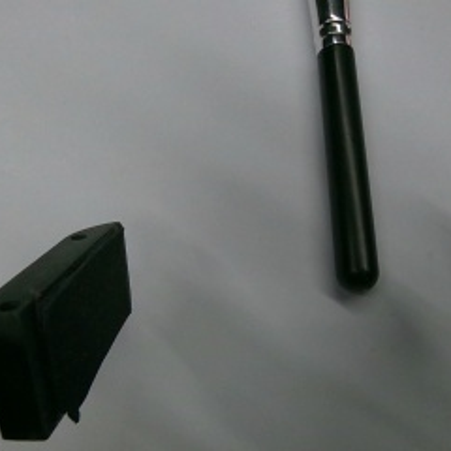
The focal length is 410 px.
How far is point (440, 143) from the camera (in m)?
0.131
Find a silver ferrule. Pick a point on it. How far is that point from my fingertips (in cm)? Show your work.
Where the fingertips would meet: at (300, 248), depth: about 11.2 cm
Silver ferrule: at (326, 29), depth: about 12.9 cm
Ahead = object depth - fingertip depth = 12.9 - 11.2 = 1.7 cm
Right of the fingertips: about 1.0 cm
Down from the fingertips: about -6.9 cm
Distance = sqrt(ahead^2 + right^2 + down^2) = sqrt(1.7^2 + 1.0^2 + (-6.9)^2) = 7.2 cm
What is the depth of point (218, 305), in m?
0.114
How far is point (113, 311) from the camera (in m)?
0.083
